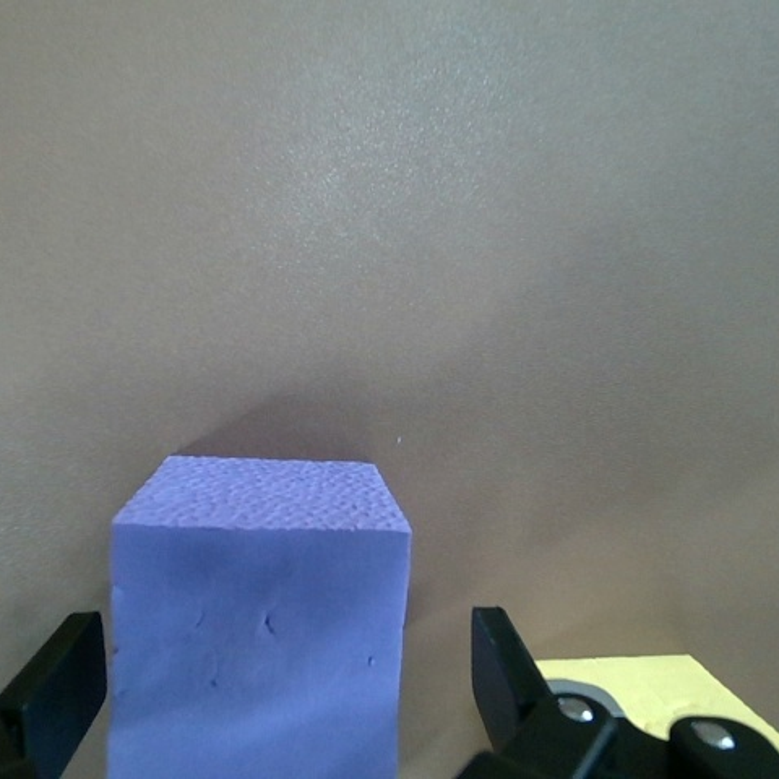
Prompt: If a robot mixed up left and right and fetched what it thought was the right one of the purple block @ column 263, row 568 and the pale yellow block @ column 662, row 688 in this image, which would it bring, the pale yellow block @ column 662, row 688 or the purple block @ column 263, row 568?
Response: the purple block

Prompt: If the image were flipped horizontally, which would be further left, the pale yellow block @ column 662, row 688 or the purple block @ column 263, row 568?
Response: the pale yellow block

